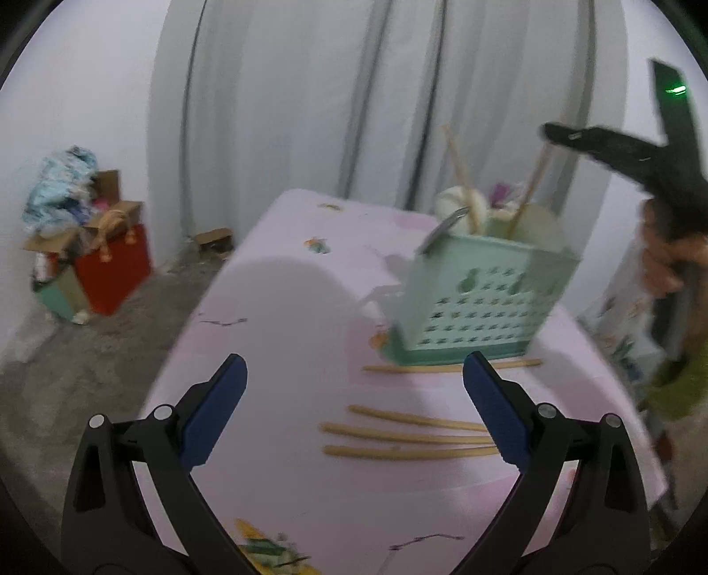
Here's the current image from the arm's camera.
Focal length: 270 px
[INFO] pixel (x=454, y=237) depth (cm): 17.9
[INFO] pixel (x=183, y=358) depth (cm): 20.6
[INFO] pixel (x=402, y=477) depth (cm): 15.8
